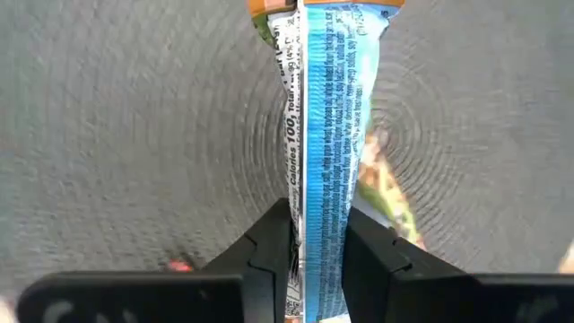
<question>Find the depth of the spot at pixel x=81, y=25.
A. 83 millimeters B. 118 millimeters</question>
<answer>B</answer>
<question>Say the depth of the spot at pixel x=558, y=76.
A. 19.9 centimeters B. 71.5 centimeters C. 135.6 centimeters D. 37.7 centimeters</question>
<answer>A</answer>
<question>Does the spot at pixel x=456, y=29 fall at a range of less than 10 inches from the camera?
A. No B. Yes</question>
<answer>B</answer>
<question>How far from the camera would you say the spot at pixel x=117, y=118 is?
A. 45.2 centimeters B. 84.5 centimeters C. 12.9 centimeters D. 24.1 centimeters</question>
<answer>C</answer>
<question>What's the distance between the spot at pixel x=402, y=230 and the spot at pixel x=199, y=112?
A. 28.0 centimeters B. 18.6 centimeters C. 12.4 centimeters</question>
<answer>C</answer>
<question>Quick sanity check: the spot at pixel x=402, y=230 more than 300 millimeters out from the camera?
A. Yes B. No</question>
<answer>B</answer>
